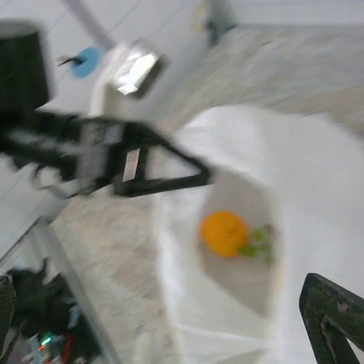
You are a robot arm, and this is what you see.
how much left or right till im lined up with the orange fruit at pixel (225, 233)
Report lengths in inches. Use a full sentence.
The off-center distance of the orange fruit at pixel (225, 233) from the gripper centerline is 3.9in right.
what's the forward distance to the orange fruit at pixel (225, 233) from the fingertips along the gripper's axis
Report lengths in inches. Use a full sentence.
Looking down the gripper's axis, the fingertips are behind the orange fruit at pixel (225, 233) by 10.8in.
